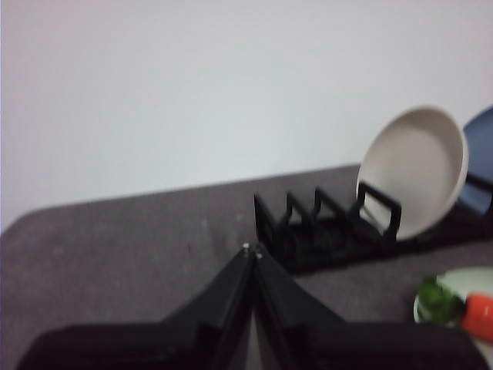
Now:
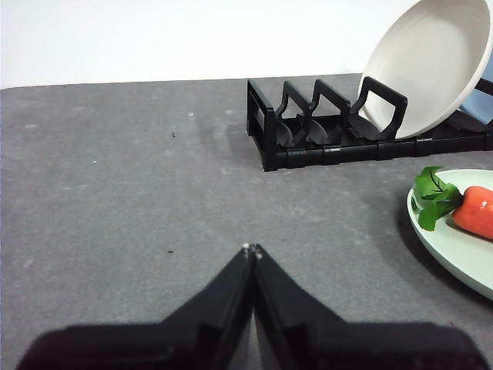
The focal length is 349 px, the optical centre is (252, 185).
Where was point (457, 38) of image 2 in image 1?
[438, 145]
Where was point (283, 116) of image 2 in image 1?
[290, 223]
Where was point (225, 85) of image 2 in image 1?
[234, 189]
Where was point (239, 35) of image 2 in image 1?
[244, 144]
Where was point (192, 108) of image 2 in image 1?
[205, 215]
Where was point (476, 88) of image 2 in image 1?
[467, 183]
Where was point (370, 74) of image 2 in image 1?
[364, 177]
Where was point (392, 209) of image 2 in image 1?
[400, 316]
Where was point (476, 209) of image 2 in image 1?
[480, 317]
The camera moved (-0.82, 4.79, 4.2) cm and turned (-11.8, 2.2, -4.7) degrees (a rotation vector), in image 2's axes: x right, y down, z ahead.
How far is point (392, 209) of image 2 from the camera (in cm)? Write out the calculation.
In image 1: (400, 316)
Lens distortion: small
Without the rotation = (400, 316) rotated by (11.8, -2.2, 4.7) degrees = (369, 248)
Shift in y = 248 - 209 = 39 px
Pixels from centre = 248 - 185 = 63 px
Depth = (focal length * move down - pixels from centre * move ahead) / shift = (349 * 4.79 - 63 * 4.2) / 39 = (1671.71 - 264.6) / 39 = 1407.11 / 39 = 36.1 cm
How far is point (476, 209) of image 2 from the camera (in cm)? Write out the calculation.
In image 1: (480, 317)
Lens distortion: small
Without the rotation = (480, 317) rotated by (11.8, -2.2, 4.7) degrees = (441, 254)
Shift in y = 254 - 209 = 45 px
Pixels from centre = 254 - 185 = 69 px
Depth = (focal length * move down - pixels from centre * move ahead) / shift = (349 * 4.79 - 69 * 4.2) / 45 = (1671.71 - 289.8) / 45 = 1381.91 / 45 = 30.7 cm
